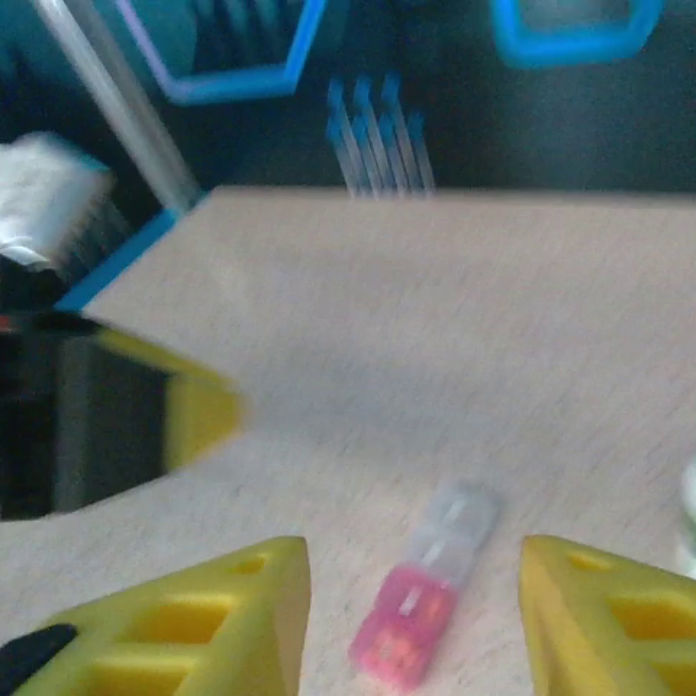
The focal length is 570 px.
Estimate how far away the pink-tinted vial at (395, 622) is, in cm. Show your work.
Real size ≈ 4.0 cm
Edge pixels: (372, 611), (437, 643)
Apparent size = √((437 - 372)² + (643 - 611)²) = 72 px
Distance = focal length × real size / apparent size = 570 × 4.0 / 72 = 31.7 cm
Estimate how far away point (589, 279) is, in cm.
49.3
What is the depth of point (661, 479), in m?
0.350
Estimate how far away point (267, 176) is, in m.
0.779
